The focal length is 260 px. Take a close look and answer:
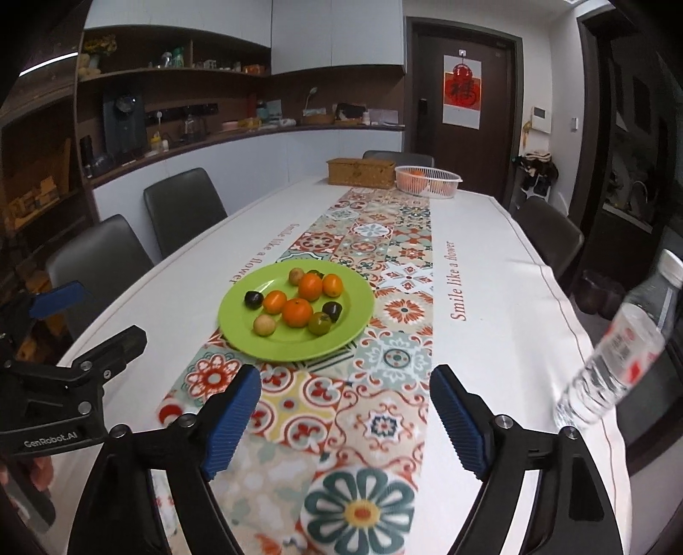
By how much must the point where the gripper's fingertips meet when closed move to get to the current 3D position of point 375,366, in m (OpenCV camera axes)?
(0.034, 0.047, 0.166)

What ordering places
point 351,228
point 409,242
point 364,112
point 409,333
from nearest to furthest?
point 409,333
point 409,242
point 351,228
point 364,112

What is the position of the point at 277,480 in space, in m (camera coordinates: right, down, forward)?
(-0.061, 0.166, 0.186)

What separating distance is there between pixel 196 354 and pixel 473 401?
1.089 feet

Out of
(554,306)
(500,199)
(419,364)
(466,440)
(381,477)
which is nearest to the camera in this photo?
(466,440)

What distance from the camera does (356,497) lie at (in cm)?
17.5

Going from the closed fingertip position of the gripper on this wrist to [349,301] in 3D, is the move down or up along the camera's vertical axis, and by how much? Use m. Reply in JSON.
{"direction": "up", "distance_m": 0.026}

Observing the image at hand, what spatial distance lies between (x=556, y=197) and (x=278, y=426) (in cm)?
217.6

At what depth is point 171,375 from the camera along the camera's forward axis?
0.272 m

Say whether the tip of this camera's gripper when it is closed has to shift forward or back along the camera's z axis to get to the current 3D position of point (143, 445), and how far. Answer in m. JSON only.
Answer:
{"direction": "back", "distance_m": 0.072}

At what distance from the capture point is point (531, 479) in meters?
0.162

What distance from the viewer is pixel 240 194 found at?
1416 millimetres

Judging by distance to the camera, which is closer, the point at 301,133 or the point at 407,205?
the point at 407,205

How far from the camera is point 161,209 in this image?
83.7 centimetres

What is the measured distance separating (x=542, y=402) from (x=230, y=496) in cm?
35.1

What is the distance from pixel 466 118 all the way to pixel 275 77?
66.65 inches

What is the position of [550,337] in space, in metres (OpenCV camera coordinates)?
(0.321, 0.068, 0.316)

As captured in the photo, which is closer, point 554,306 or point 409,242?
point 554,306

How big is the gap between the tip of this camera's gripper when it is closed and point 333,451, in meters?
0.138

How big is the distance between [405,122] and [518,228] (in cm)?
154.7

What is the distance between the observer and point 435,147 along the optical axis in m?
1.942

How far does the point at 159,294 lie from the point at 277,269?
24.5 centimetres

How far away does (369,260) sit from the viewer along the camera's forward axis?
49.2 cm

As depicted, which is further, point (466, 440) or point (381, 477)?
point (381, 477)

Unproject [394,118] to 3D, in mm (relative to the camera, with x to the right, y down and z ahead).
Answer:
(383, -1370, 1702)

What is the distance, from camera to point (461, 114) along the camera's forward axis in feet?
5.560

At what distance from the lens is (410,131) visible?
5.896 ft
